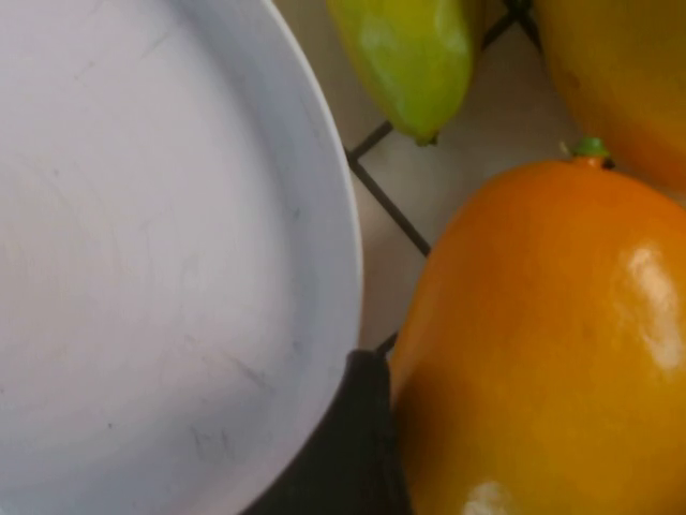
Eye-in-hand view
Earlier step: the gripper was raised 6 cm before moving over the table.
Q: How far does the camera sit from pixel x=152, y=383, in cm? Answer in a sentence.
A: In camera coordinates, pixel x=152, y=383 has a depth of 15.2 cm.
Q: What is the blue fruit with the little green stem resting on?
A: It's orange, not blue; on a tiled surface.
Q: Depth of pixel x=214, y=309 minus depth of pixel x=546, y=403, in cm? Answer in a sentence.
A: Measured from the camera, pixel x=214, y=309 sits behind pixel x=546, y=403 by 5.5 cm.
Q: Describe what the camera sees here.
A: A pale, round dish with scuff marks fills the left side of the view. On the right are a large, shiny orange fruit and part of another one, with a yellow-green, tapered item near the top. They sit on a light surface with dark lines, and a dark shape pokes in at the bottom.
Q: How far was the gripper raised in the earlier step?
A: The gripper was raised 6 cm.
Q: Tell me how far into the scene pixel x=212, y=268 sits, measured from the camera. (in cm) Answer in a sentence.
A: From the lens, pixel x=212, y=268 is about 14.6 cm away.
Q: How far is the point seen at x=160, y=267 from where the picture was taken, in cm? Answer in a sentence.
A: The point seen at x=160, y=267 is at a depth of 14.6 cm.
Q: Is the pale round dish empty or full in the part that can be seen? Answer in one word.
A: Empty
